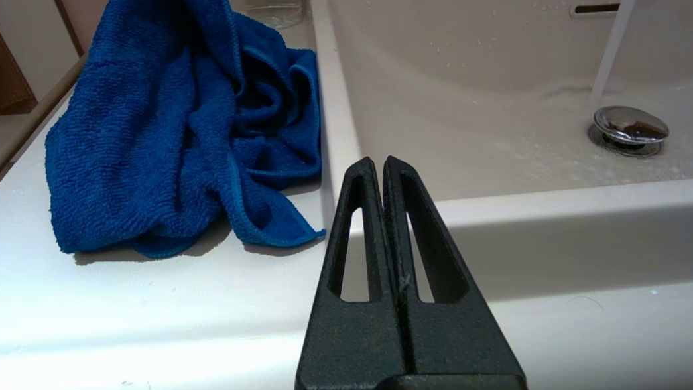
Query: depth of the spot at pixel (294,331)
I need it in inches. Use a full sentence.
Result: The spot at pixel (294,331) sits 7.5in from the camera.
Query: Check whether the distance from the camera to the spot at pixel (171,361) is below 10in. Reply YES or NO.
Result: YES
Query: Compute the depth of the spot at pixel (581,361) in camera coordinates. I need it in inches. Use a full sentence.
Result: In camera coordinates, the spot at pixel (581,361) has a depth of 7.1in.
Query: Distance of the spot at pixel (580,153) relative to the spot at pixel (672,170), in inches? Use a full sentence.
Result: From the spot at pixel (672,170) to the spot at pixel (580,153) it is 2.9in.
Query: How far back from the lens is the spot at pixel (649,256), in inches? Use a full sentence.
Result: Measured from the camera, the spot at pixel (649,256) is 7.6in away.
Query: Say which is more distant from the camera: the spot at pixel (672,170) or the spot at pixel (614,219). Use a full sentence.
Result: Depth comparison of the spot at pixel (672,170) and the spot at pixel (614,219): the farther is the spot at pixel (672,170).
Query: Q: distance between the spot at pixel (294,331) and the spot at pixel (171,361), in inches? Use a full sentence.
Result: The distance from the spot at pixel (294,331) to the spot at pixel (171,361) is 2.1in.
Query: How far is it from the spot at pixel (581,361) over to the spot at pixel (649,256), in inches? Use a full sentence.
Result: The spot at pixel (581,361) and the spot at pixel (649,256) are 2.3in apart.
